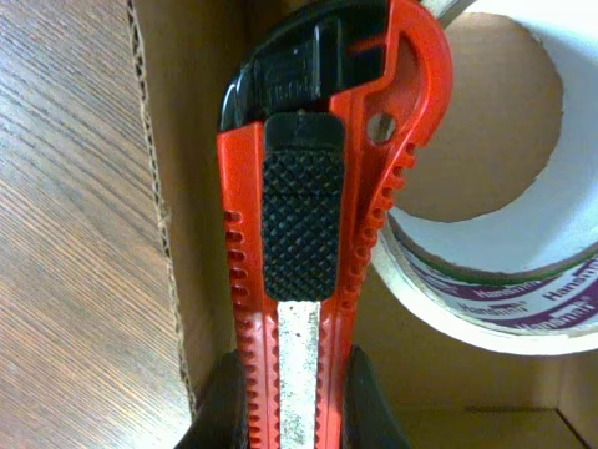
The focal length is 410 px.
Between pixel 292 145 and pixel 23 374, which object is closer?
pixel 292 145

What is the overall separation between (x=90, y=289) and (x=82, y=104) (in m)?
0.082

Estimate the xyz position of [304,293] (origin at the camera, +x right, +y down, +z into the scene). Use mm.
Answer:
(1, 13, 75)

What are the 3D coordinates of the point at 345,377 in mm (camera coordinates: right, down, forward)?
(9, 31, 81)

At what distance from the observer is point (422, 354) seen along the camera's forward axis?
18.6 centimetres

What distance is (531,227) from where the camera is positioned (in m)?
0.144

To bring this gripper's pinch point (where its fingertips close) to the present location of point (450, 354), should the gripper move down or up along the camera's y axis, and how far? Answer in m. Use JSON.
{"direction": "down", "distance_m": 0.025}

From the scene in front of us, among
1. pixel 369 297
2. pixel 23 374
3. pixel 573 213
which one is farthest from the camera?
pixel 23 374

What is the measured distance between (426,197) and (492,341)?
7.5 centimetres

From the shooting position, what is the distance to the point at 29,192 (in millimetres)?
171

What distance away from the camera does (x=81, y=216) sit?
6.82 inches

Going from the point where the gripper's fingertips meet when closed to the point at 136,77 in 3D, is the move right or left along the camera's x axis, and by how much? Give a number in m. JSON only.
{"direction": "left", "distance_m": 0.062}

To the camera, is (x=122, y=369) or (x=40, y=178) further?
(x=122, y=369)

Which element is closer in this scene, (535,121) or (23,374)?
(535,121)

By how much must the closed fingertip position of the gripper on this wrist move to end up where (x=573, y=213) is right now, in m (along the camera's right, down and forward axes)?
(0.093, -0.038, 0.040)

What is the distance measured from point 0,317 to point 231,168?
0.184 meters

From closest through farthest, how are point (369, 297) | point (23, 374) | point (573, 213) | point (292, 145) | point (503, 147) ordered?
point (292, 145) < point (573, 213) < point (503, 147) < point (369, 297) < point (23, 374)

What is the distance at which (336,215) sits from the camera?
0.232 feet

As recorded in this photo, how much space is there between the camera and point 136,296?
7.24 inches

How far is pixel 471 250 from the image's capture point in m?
0.148

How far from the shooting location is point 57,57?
15.4 centimetres

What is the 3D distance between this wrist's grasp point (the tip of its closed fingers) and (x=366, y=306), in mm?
90

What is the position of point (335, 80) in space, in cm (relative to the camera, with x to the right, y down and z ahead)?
(0.6, -2.4, 6.8)

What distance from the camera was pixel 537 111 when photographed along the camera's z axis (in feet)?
0.498

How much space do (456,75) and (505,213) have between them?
0.057m

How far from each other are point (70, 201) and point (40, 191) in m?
0.013

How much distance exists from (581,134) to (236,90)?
0.133 m
